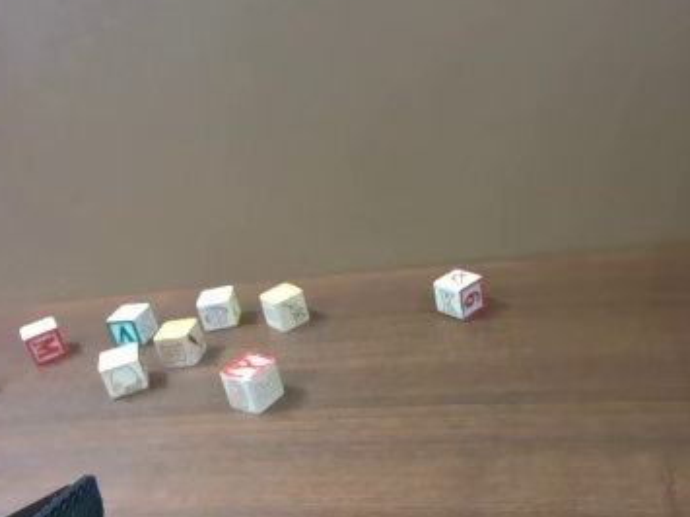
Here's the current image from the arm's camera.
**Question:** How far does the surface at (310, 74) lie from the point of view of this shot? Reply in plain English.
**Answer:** I'd say 59.0 centimeters.

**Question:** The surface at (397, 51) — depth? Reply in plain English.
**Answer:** I'd say 56.4 centimeters.

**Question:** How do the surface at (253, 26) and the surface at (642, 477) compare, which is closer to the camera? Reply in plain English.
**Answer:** The surface at (642, 477), I think.

